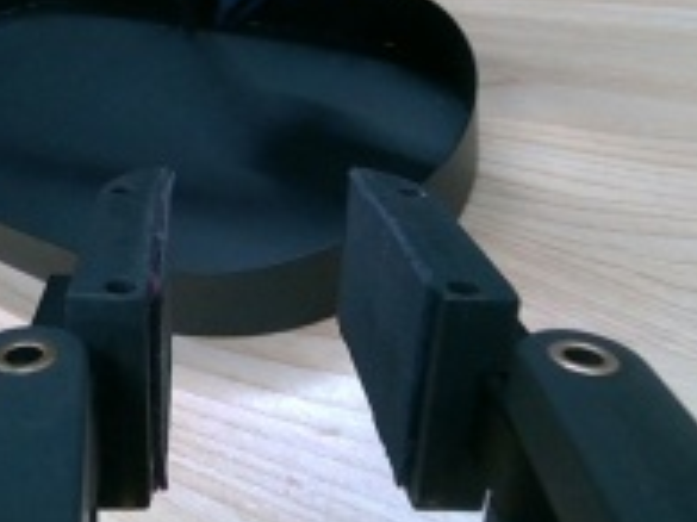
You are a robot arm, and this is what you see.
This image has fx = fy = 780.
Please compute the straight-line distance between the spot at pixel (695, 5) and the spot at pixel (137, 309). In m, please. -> roughly 0.290 meters
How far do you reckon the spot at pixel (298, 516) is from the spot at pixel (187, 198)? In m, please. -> roughly 0.120 meters
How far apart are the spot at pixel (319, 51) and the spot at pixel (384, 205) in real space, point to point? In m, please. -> roughly 0.230 meters
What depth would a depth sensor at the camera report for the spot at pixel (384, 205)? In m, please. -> roughly 0.095 meters
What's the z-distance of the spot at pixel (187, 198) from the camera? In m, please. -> roughly 0.267 meters
